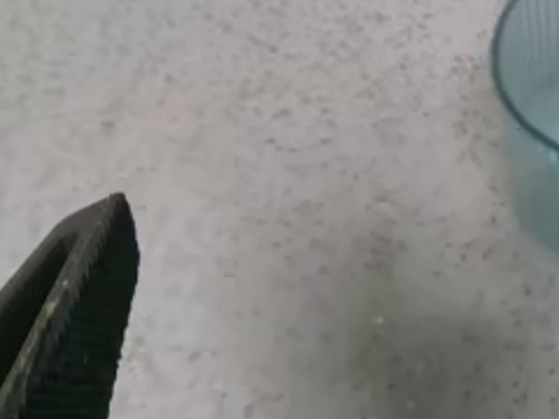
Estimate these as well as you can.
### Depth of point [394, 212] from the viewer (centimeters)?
approx. 34.6 cm

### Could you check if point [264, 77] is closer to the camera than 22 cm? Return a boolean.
false

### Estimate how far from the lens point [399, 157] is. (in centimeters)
approx. 35.8 cm

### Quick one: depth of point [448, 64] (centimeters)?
approx. 37.3 cm

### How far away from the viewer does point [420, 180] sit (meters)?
approx. 0.350 m

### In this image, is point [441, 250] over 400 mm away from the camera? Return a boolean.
false

